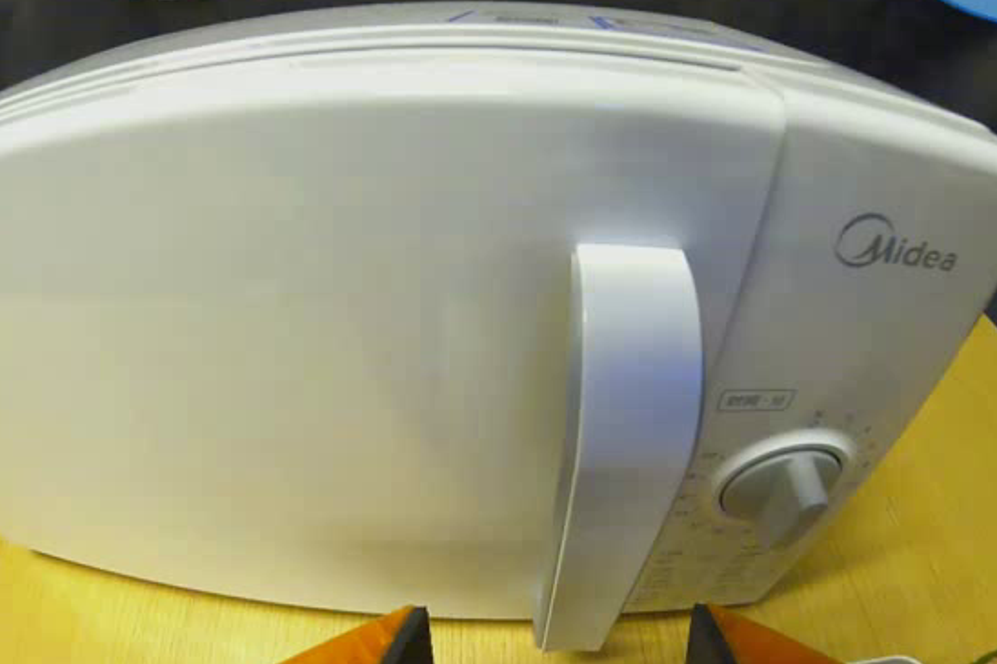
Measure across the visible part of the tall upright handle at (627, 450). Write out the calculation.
Real size ≈ 2.0 cm
Endpoints: (572, 445), (689, 457)
Apparent size = sqrt((689 - 572)^2 + (457 - 445)^2) = 118 px
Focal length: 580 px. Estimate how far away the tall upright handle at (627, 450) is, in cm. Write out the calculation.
Depth = focal length * real size / apparent size = 580 * 2.0 / 118 = 9.8 cm
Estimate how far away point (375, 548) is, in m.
0.173
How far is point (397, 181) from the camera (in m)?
0.085
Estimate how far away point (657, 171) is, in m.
0.086
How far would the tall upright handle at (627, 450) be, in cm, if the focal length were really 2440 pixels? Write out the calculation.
Depth = focal length * real size / apparent size = 2440 * 2.0 / 118 = 41.4 cm
